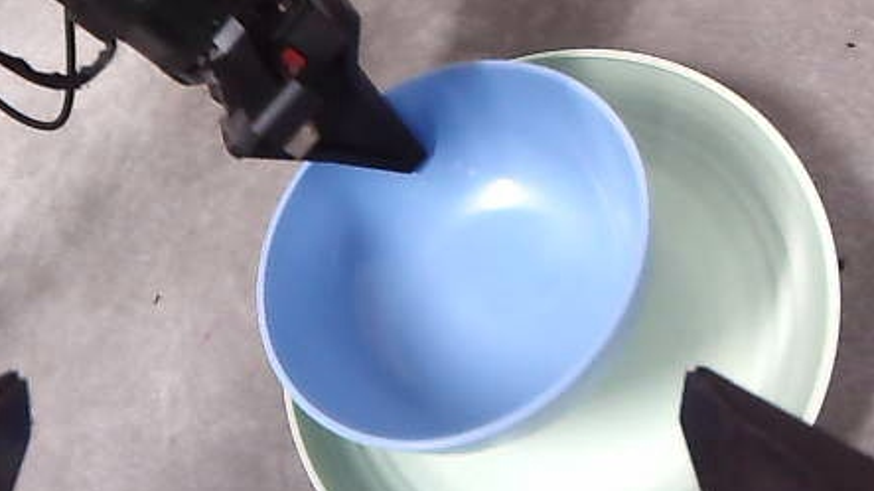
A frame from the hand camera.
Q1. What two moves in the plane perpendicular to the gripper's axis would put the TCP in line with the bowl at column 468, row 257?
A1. right by 0.043 meters, then down by 0.076 meters

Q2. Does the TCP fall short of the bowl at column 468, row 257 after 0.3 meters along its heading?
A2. no

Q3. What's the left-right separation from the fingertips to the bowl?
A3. right by 0.043 meters

